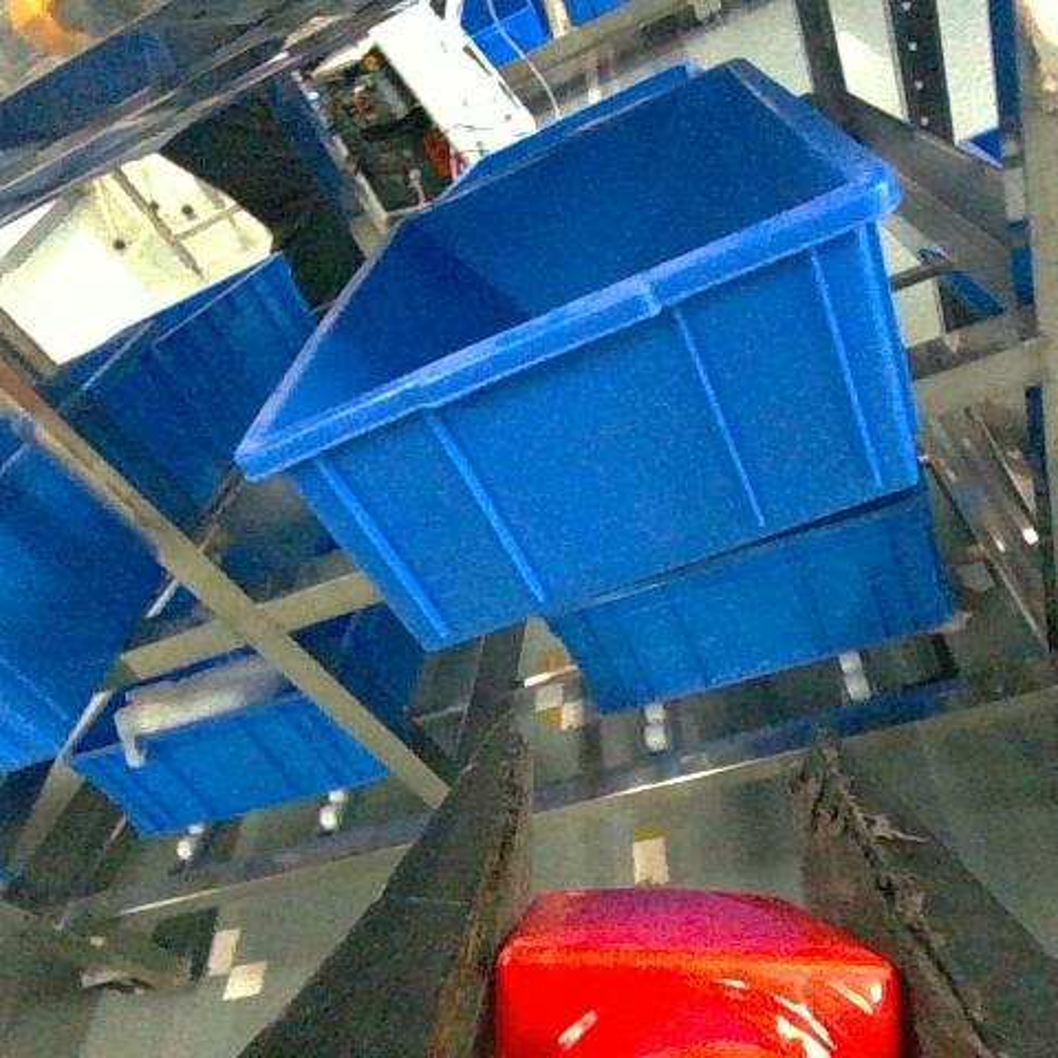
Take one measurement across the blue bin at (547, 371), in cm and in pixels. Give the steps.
Physical size ≈ 33.2 cm
Edges: (252, 476), (879, 255)
Size in pixels = √((879 - 252)² + (476 - 255)²) = 665 px
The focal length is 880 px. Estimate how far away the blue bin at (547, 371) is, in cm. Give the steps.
Distance = focal length × physical size / size in pixels = 880 × 33.2 / 665 = 43.9 cm
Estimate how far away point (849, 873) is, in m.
0.077
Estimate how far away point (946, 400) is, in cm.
58.7
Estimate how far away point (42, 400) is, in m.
0.620
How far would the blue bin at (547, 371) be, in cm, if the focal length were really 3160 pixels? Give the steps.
Distance = focal length × physical size / size in pixels = 3160 × 33.2 / 665 = 157.8 cm
